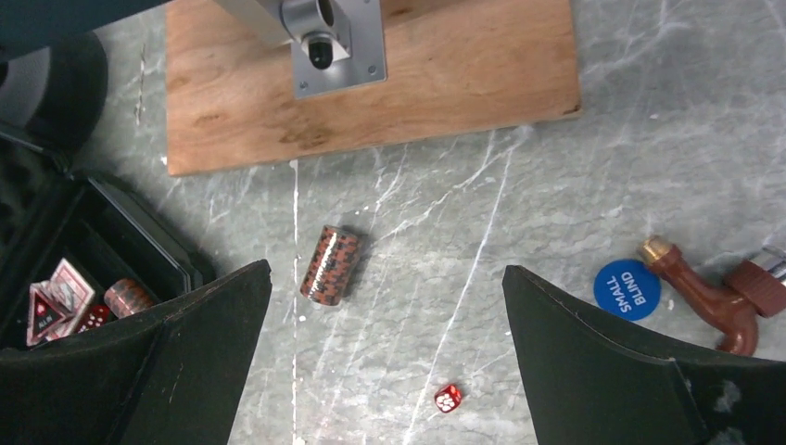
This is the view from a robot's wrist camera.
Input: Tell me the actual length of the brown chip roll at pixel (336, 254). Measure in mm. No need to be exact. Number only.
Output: 70
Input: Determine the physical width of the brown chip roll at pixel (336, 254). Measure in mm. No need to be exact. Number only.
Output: 38
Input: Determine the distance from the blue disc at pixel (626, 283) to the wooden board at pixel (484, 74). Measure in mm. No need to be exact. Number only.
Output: 215
